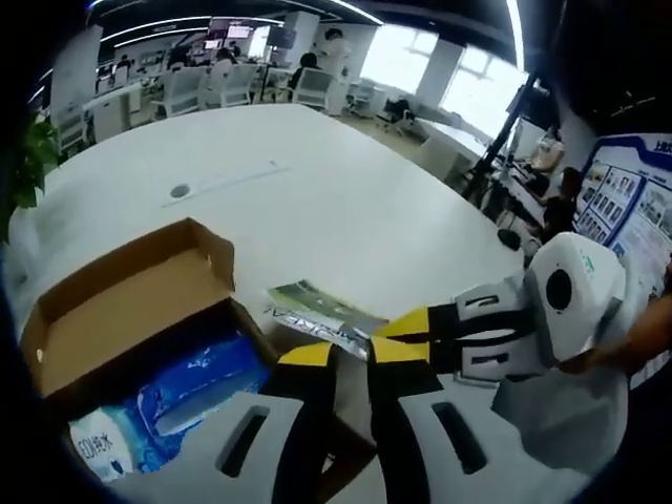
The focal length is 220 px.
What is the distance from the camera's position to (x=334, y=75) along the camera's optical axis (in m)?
2.385

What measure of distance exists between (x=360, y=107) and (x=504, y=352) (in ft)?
15.883

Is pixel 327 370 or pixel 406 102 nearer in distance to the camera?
pixel 327 370

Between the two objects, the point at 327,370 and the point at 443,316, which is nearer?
the point at 327,370

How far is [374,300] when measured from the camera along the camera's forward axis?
0.287 m

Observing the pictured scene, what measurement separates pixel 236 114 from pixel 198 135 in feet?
0.810

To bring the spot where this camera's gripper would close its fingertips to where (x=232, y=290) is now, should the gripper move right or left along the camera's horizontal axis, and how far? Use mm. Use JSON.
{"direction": "left", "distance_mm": 80}

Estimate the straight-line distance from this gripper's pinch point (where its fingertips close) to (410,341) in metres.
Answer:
0.054

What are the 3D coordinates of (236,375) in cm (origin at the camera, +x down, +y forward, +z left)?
(9.6, 12.9, 8.0)

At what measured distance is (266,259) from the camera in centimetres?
28.3

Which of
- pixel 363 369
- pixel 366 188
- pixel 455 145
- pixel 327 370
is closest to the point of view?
pixel 327 370

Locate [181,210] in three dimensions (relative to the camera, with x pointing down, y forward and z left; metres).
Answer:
(-0.055, 0.291, 0.269)

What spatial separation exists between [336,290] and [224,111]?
83.6 cm

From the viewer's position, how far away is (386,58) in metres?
3.863

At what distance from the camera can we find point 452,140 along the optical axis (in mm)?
1738

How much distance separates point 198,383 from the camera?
11.3 cm

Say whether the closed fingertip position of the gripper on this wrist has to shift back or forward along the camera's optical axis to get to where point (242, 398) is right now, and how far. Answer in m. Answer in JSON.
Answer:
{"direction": "back", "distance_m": 0.067}

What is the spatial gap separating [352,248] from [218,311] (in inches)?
9.13

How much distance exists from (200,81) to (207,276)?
2.669 metres

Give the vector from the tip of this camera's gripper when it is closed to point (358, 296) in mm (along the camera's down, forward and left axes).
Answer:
(18, 161, -20)

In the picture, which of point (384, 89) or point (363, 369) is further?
point (384, 89)

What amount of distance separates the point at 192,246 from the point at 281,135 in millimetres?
476

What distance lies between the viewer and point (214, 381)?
4.69 inches

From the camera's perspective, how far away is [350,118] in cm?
391.5

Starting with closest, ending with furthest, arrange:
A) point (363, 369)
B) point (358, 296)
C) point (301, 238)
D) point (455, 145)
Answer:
point (363, 369) → point (358, 296) → point (301, 238) → point (455, 145)

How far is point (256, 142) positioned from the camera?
0.519 m

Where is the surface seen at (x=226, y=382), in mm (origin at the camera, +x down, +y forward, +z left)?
(100, 122, 86)
